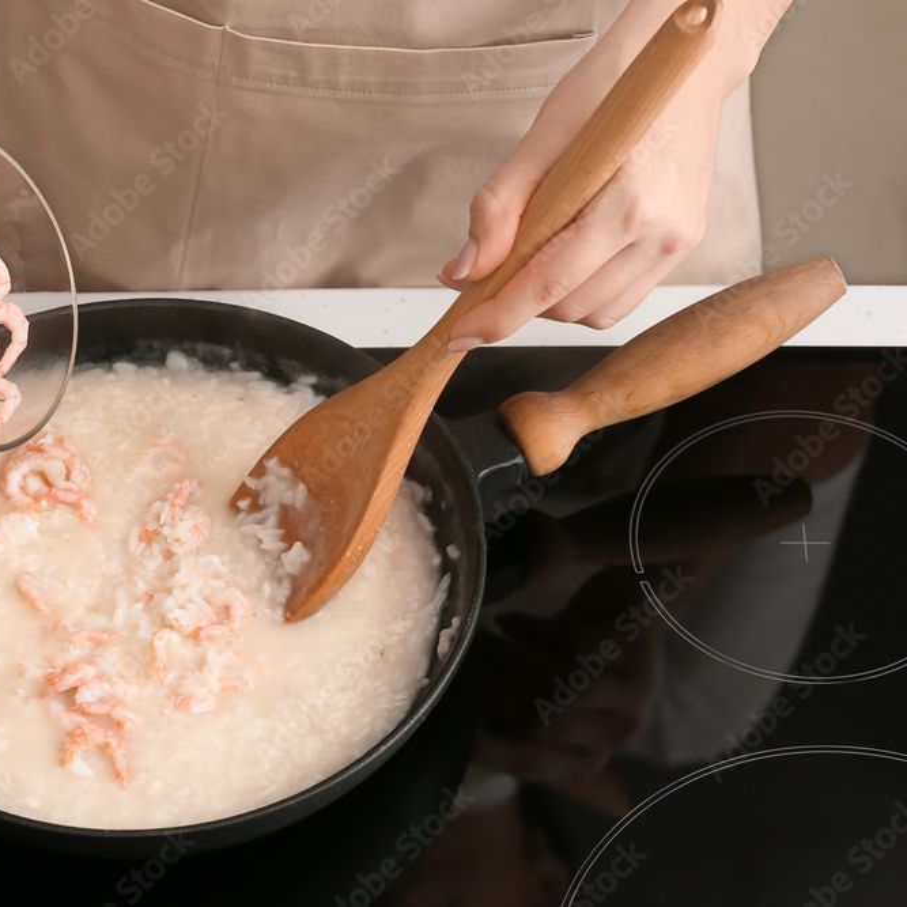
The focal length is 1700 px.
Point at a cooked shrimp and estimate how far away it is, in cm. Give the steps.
Position in the image: (49, 476)
Edge pixels: (10, 460), (94, 502)
Size in the image = √((94 − 10)² + (502 − 460)²) = 94 px
Actual size ≈ 4.0 cm
Distance = focal length × actual size ÷ size in the image = 1700 × 4.0 ÷ 94 = 72.3 cm
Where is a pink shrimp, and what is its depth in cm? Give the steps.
Position in the image: (60, 623)
Edge pixels: (15, 581), (106, 645)
Size in the image = √((106 − 15)² + (645 − 581)²) = 111 px
Actual size ≈ 4.5 cm
Distance = focal length × actual size ÷ size in the image = 1700 × 4.5 ÷ 111 = 68.9 cm
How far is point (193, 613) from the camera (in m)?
0.674
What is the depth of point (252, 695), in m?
0.664
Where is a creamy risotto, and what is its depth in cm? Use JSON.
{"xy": [117, 609], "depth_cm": 68.3}
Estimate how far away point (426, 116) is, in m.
0.798
